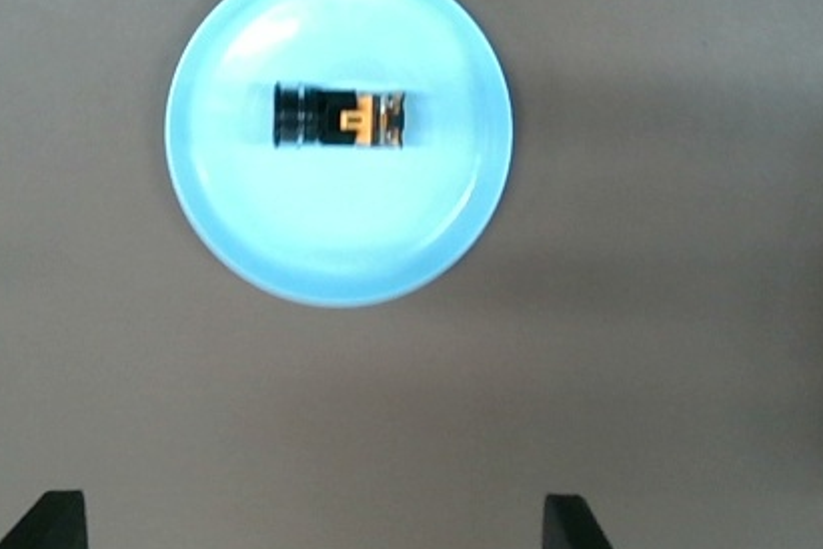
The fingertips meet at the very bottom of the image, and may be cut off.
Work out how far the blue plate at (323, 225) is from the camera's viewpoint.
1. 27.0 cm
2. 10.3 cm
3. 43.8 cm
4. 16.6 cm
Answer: 3
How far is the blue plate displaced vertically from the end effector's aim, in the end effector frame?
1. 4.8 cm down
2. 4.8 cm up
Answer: 2
